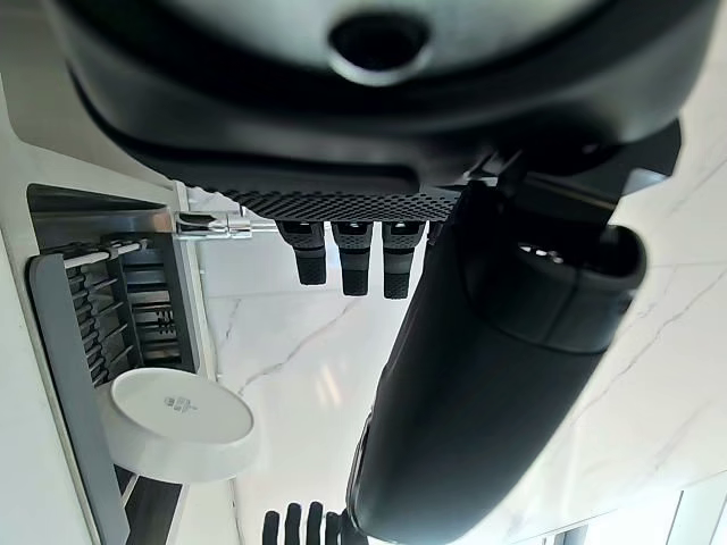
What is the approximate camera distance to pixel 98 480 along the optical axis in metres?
0.212

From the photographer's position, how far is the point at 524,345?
2.69 inches

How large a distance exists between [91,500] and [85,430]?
0.133 ft

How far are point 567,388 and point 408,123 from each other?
0.061 metres

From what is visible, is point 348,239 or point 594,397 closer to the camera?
point 348,239

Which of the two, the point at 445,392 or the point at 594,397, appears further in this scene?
the point at 594,397

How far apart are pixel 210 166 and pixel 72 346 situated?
8.03 inches

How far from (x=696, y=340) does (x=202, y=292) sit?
1131 mm

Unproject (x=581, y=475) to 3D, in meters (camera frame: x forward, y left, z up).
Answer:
(0.870, -0.504, -0.466)

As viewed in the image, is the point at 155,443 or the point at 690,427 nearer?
the point at 155,443

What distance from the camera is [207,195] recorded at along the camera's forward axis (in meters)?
0.531

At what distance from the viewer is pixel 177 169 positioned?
0.069m

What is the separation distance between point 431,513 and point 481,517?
0.52 inches

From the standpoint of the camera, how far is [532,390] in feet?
0.239

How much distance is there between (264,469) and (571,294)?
0.875 meters

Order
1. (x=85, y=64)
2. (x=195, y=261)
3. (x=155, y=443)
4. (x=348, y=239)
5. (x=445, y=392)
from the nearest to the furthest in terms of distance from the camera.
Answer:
(x=85, y=64)
(x=445, y=392)
(x=348, y=239)
(x=155, y=443)
(x=195, y=261)

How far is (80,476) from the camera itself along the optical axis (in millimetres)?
195

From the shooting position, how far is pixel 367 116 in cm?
5.6

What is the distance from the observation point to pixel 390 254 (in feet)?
0.609

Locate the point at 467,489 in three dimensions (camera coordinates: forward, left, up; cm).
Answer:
(8.6, -2.2, -5.0)

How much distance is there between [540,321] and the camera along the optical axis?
65 mm

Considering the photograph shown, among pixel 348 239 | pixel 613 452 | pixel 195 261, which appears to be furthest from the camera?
pixel 613 452

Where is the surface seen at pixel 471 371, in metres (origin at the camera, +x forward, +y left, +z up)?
(0.073, -0.020, -0.018)
